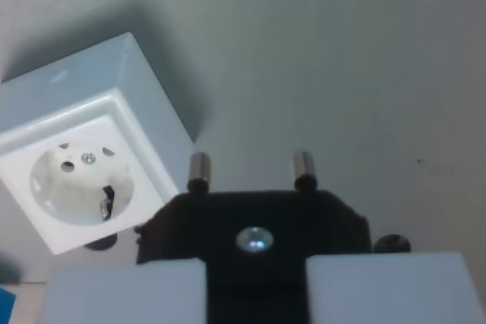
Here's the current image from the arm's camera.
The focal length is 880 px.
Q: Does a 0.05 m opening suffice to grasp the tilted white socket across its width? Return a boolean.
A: False
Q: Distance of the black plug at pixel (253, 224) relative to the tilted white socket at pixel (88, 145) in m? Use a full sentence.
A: The direct distance between the tilted white socket and the black plug works out to 0.244 m.
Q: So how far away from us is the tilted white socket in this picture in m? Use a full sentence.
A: The distance between the lens and the tilted white socket is 0.353 m.
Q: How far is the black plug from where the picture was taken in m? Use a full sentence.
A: In this image, the depth of the black plug is roughly 0.117 m.
